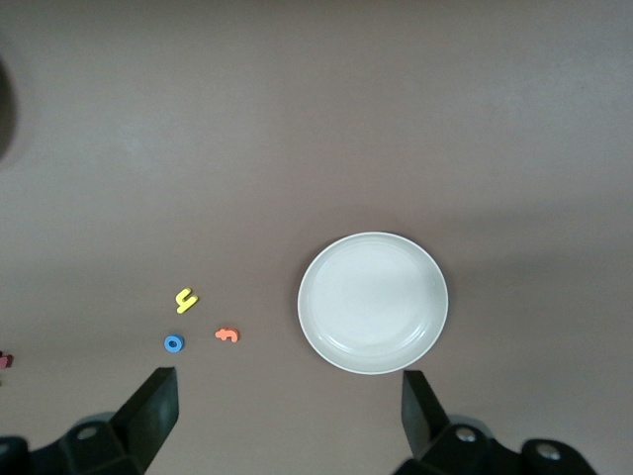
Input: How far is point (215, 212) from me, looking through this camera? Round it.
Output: 51 centimeters
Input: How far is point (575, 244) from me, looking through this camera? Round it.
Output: 51 centimeters
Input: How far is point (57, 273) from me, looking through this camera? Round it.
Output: 53 centimeters
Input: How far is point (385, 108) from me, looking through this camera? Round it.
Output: 48 centimeters
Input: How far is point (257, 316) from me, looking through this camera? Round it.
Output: 54 centimeters
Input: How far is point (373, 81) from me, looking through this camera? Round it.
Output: 48 centimeters
